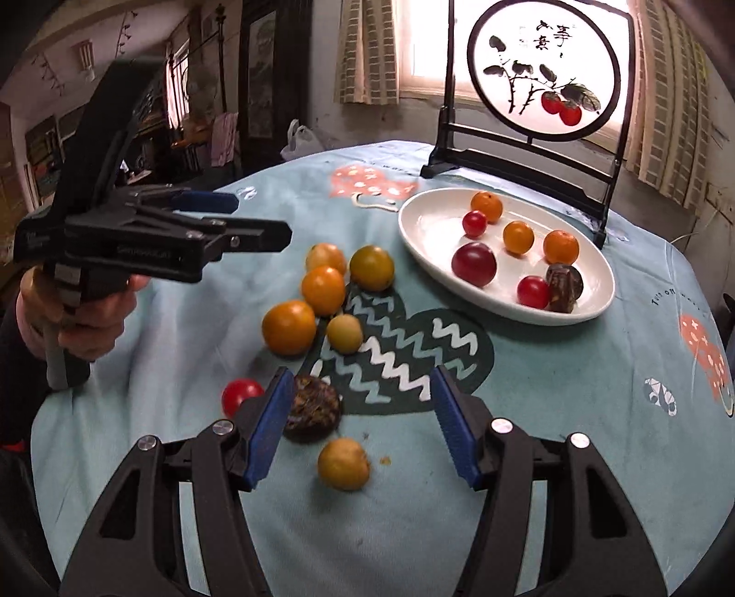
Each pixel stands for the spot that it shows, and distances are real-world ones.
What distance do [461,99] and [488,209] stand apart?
93.8 cm

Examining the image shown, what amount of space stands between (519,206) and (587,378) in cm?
27.1

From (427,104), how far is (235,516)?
1.356 meters

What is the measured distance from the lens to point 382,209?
0.364 m

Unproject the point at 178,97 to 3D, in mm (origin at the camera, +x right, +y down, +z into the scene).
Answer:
(-2418, -2646, 2353)

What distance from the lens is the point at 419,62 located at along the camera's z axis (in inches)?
38.33

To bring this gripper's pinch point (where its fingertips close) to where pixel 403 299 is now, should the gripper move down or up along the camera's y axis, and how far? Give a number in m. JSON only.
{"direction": "up", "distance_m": 0.037}

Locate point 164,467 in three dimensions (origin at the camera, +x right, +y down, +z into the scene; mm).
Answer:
(-58, 48, 56)

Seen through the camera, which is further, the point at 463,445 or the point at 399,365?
the point at 399,365

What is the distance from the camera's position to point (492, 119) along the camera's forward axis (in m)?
0.870

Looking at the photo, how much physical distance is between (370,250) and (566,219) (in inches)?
15.18

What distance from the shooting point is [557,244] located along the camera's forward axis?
25.5cm

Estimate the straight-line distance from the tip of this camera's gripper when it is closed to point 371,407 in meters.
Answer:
0.049

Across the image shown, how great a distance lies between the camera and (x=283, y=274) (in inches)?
10.48

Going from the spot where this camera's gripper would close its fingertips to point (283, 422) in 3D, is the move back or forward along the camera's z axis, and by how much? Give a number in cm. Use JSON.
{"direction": "back", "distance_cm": 2.9}

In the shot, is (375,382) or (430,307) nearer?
(375,382)

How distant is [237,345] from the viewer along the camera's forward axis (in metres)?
0.200

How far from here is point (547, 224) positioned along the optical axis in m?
0.322

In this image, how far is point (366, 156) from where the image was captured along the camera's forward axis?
1.853ft

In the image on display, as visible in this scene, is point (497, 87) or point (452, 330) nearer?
point (452, 330)

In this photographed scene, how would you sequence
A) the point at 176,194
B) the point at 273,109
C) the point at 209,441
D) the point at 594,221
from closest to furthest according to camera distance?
1. the point at 209,441
2. the point at 176,194
3. the point at 594,221
4. the point at 273,109

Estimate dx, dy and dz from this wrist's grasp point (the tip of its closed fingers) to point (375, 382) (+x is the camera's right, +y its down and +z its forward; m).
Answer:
(0.006, 0.018, 0.053)

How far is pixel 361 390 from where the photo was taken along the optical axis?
0.177m

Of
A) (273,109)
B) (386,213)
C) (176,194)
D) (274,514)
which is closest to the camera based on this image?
(274,514)

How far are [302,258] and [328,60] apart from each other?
1549mm

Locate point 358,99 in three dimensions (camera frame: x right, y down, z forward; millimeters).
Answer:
(-22, -837, 968)

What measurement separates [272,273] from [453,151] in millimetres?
445
